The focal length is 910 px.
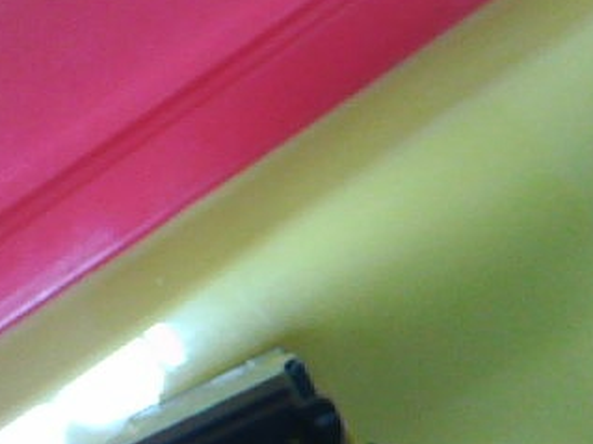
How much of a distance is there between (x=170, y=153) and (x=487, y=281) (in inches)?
2.82

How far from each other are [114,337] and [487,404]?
0.253 ft

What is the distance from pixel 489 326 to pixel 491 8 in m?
0.063

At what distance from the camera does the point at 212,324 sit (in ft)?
0.615

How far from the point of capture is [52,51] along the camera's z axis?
0.191m

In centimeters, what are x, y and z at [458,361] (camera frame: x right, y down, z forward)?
(3.3, 2.8, 18.8)

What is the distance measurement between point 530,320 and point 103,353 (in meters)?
0.087

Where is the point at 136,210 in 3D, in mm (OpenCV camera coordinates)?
(-28, -2, 159)

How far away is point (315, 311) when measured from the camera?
0.188 m

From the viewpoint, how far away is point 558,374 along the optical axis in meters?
0.188

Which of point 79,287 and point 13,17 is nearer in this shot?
point 79,287

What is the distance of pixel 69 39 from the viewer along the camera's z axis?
192mm

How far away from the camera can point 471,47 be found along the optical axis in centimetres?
17.6

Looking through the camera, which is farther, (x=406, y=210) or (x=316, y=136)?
(x=406, y=210)

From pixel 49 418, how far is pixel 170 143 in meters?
0.067

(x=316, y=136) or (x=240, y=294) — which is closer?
(x=316, y=136)

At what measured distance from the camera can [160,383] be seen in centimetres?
18.6

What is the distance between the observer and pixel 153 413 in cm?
16.4

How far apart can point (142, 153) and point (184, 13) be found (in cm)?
4.5

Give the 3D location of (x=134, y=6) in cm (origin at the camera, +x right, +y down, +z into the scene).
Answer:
(-3.4, -4.5, 19.2)

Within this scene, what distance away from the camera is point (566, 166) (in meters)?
0.191
